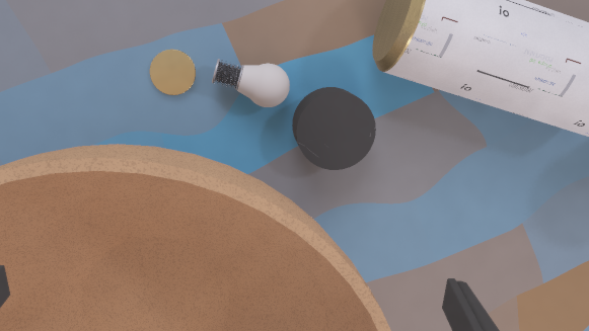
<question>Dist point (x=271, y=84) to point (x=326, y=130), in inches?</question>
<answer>1.5</answer>
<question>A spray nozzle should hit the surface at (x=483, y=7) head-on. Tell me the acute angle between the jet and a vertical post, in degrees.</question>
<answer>31</answer>
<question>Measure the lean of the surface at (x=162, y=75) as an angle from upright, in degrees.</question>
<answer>90</answer>
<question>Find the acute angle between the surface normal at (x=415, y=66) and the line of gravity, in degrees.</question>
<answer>49</answer>
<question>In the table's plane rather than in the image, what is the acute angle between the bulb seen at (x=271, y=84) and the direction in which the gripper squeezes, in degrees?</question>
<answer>15</answer>
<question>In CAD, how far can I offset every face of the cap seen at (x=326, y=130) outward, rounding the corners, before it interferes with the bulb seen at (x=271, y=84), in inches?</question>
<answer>0.4</answer>
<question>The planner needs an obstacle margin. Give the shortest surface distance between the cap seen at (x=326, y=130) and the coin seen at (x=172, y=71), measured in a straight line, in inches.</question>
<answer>2.3</answer>
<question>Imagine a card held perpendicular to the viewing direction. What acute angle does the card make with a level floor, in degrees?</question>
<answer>17</answer>
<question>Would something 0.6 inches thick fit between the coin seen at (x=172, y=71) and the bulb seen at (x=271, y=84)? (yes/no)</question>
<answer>no</answer>
